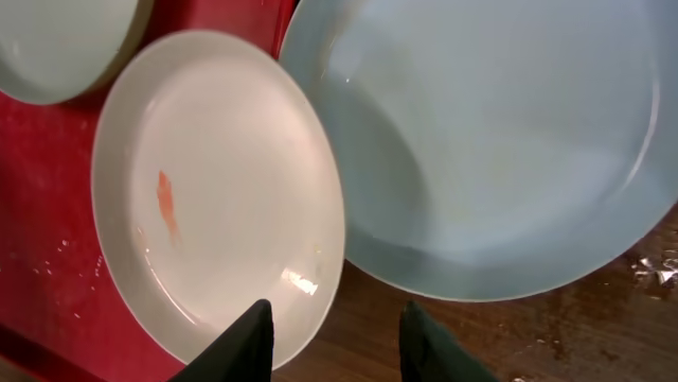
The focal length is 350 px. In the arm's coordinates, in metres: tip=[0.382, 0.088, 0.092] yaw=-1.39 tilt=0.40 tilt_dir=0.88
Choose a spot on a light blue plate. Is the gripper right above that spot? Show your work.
Light blue plate: pixel (493, 101)
Spot straight below the gripper: (383, 232)
Error right in the picture ~ 0.052 m
Error up in the picture ~ 0.069 m
Picture right, in the arm's axes = (cos(yaw), sin(yaw)) = (cos(-1.39), sin(-1.39)) = (0.180, -0.984)
Picture up, in the arm's axes = (-sin(yaw), cos(yaw)) = (0.984, 0.180)
Move = error right * picture right + error up * picture up = 0.052 * (0.180, -0.984) + 0.069 * (0.984, 0.180) = (0.077, -0.039) m
Target = tip + move = (0.382, 0.088) + (0.077, -0.039) = (0.459, 0.049) m
Distance to move = sqrt(0.077**2 + (-0.039)**2) = 0.086 m
Lined up (within 0.02 m)? 0.086 >= 0.02, so no
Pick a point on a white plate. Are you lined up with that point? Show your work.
White plate: pixel (210, 134)
Spot straight below the gripper: (383, 232)
Error right in the picture ~ -0.105 m
Error up in the picture ~ 0.053 m
Picture right, in the arm's axes = (cos(yaw), sin(yaw)) = (cos(-1.39), sin(-1.39)) = (0.180, -0.984)
Picture up, in the arm's axes = (-sin(yaw), cos(yaw)) = (0.984, 0.180)
Move = error right * picture right + error up * picture up = -0.105 * (0.180, -0.984) + 0.053 * (0.984, 0.180) = (0.033, 0.113) m
Target = tip + move = (0.382, 0.088) + (0.033, 0.113) = (0.415, 0.201) m
Distance to move = sqrt(0.033**2 + 0.113**2) = 0.118 m
Lined up (within 0.02 m)? 0.118 >= 0.02, so no
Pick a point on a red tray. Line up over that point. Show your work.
Red tray: pixel (74, 337)
Spot straight below the gripper: (383, 232)
Error right in the picture ~ -0.248 m
Error up in the picture ~ -0.108 m
Picture right, in the arm's axes = (cos(yaw), sin(yaw)) = (cos(-1.39), sin(-1.39)) = (0.180, -0.984)
Picture up, in the arm's axes = (-sin(yaw), cos(yaw)) = (0.984, 0.180)
Move = error right * picture right + error up * picture up = -0.248 * (0.180, -0.984) + (-0.108) * (0.984, 0.180) = (-0.151, 0.225) m
Target = tip + move = (0.382, 0.088) + (-0.151, 0.225) = (0.231, 0.313) m
Distance to move = sqrt((-0.151)**2 + 0.225**2) = 0.271 m
Already lined up (within 0.02 m)? 0.271 >= 0.02, so no
